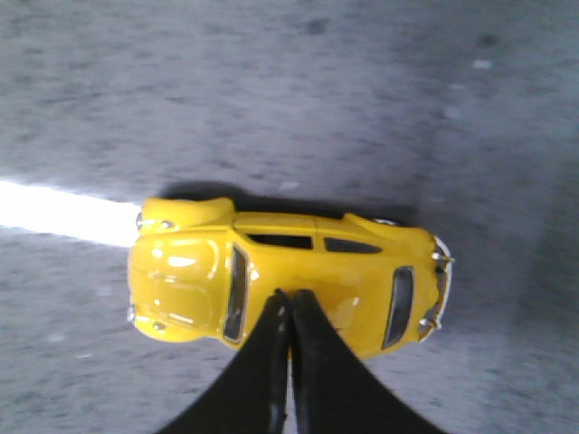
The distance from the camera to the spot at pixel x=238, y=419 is 2.5 in.
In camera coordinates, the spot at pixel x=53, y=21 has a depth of 5.8 in.
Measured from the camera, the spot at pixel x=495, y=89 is 6.2 in away.
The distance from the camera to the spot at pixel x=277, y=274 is 4.9 in.
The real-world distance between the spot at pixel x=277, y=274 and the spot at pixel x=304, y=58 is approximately 3.0 in.
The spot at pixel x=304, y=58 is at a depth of 6.0 in.
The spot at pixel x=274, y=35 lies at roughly 5.9 in from the camera.
